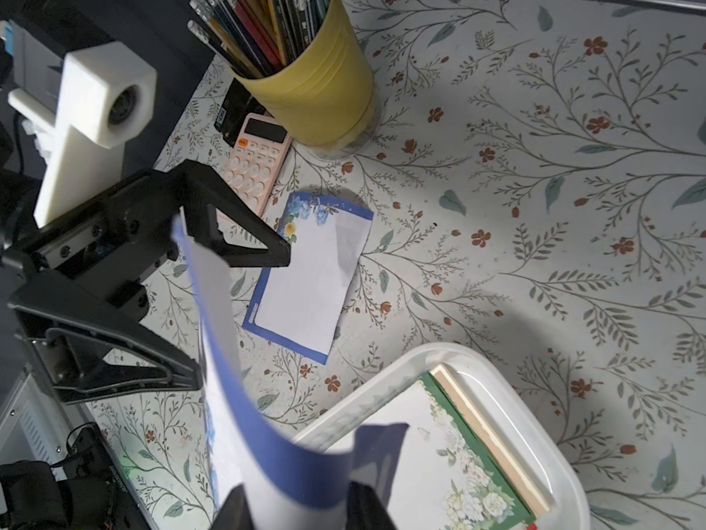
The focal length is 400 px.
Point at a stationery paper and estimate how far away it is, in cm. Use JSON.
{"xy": [325, 225], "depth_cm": 44.4}
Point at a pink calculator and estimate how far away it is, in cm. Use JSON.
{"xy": [262, 145], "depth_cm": 52.1}
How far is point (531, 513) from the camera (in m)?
0.31
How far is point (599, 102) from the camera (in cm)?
35.5
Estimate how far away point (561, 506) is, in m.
0.30
